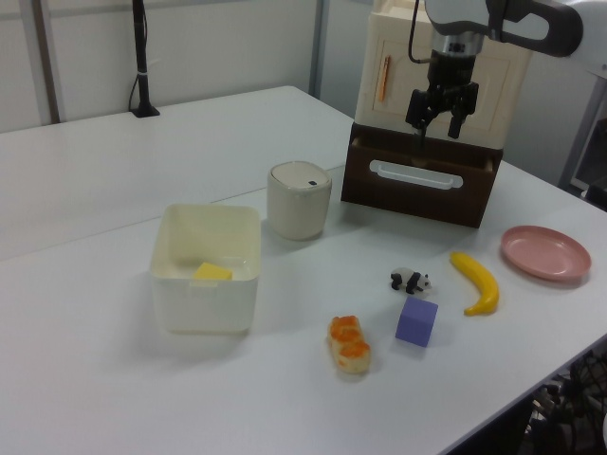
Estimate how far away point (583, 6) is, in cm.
67.9
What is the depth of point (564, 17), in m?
0.68
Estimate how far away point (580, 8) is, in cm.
68.0
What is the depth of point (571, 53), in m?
0.70
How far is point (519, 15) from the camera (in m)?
0.73
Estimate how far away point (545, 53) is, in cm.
72.3
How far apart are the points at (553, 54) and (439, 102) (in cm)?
31.2
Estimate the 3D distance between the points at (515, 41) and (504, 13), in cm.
3.8
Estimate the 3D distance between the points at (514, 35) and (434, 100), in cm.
27.4
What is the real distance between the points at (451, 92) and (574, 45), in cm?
33.9
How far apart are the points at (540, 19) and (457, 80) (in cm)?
27.8
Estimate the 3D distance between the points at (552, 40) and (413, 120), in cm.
33.5
